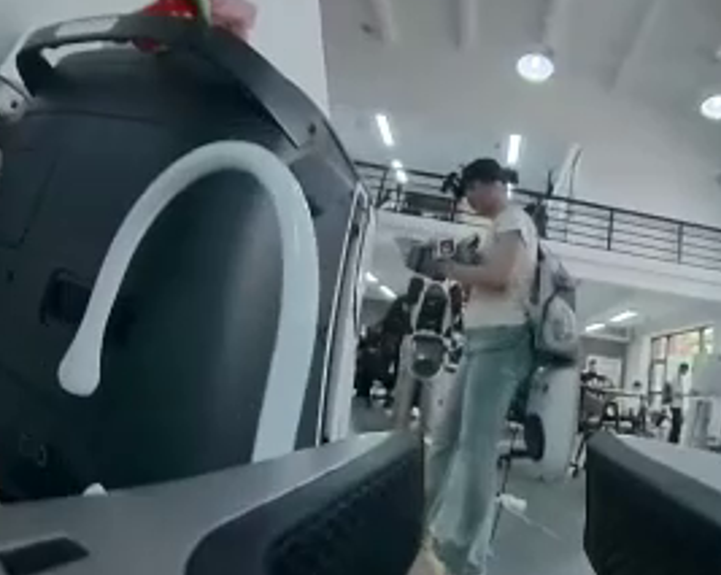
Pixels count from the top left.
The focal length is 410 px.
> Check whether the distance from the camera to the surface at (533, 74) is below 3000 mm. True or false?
false
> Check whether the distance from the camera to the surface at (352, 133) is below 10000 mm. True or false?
true
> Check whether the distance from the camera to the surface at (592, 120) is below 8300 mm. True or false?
true
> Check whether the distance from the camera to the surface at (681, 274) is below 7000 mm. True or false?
true
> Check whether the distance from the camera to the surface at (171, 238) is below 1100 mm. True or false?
true
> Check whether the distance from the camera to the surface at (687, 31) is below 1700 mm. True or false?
false
